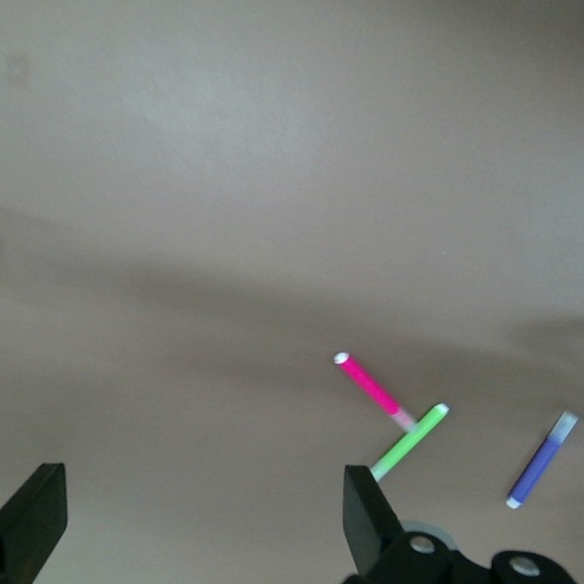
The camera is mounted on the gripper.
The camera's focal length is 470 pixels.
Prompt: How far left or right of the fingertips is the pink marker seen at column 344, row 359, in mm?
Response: I'd say 130 mm right.

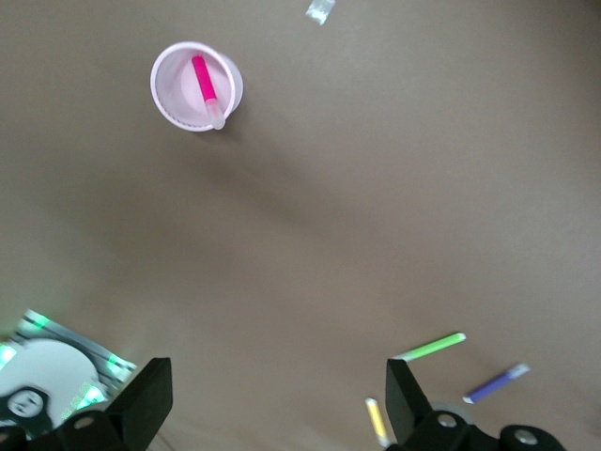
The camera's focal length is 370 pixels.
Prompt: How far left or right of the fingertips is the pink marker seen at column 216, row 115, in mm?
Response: I'd say 84 mm left.

